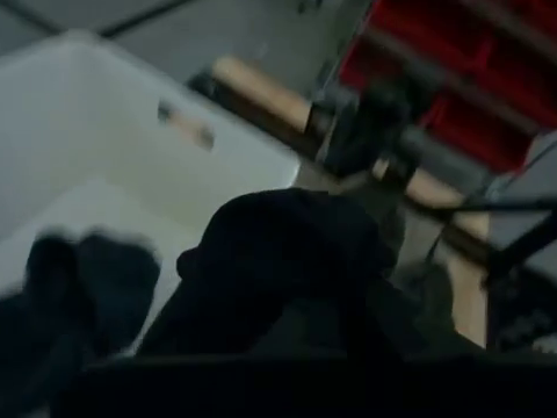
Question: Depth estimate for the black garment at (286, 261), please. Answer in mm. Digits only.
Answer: 118

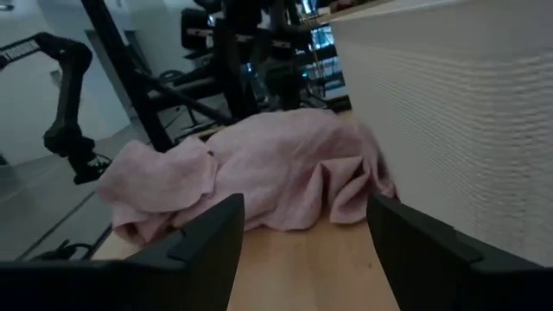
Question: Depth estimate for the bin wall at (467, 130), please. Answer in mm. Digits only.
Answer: 151

